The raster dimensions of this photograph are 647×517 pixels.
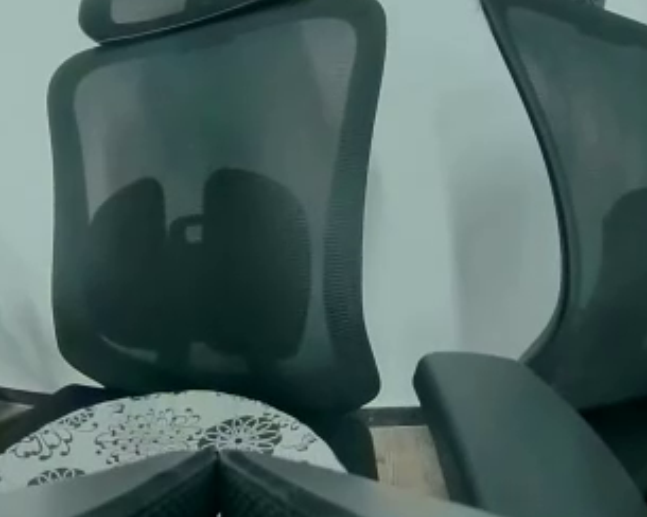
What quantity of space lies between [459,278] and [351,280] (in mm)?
465

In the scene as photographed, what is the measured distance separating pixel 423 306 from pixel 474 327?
0.15 meters

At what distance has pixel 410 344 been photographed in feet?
2.56

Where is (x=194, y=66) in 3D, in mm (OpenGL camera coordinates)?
(-159, 268, -386)

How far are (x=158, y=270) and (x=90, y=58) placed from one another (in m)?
0.38

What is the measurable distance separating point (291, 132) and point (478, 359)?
0.30 meters

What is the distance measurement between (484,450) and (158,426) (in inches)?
13.52

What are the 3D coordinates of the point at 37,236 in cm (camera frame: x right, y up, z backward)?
(-67.9, 7.8, -58.0)

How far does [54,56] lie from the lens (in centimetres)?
46.7

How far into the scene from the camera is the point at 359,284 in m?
0.36

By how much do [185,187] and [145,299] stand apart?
0.16 meters

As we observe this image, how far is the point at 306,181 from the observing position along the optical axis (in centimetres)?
36.6

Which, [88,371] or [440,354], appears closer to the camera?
[440,354]

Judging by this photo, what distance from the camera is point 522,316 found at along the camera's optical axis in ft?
2.56

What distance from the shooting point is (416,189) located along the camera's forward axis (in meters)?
0.66

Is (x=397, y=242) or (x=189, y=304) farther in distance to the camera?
(x=397, y=242)

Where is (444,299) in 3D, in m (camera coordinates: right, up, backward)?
(0.278, -0.089, -0.747)

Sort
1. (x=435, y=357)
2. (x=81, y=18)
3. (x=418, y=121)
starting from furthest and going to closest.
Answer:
1. (x=418, y=121)
2. (x=81, y=18)
3. (x=435, y=357)

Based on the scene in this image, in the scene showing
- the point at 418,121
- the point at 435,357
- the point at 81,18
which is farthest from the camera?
the point at 418,121

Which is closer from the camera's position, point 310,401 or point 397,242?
point 310,401

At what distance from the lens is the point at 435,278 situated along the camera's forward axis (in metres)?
0.73

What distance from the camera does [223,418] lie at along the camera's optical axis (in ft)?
1.08

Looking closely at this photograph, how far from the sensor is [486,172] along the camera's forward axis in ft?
2.17
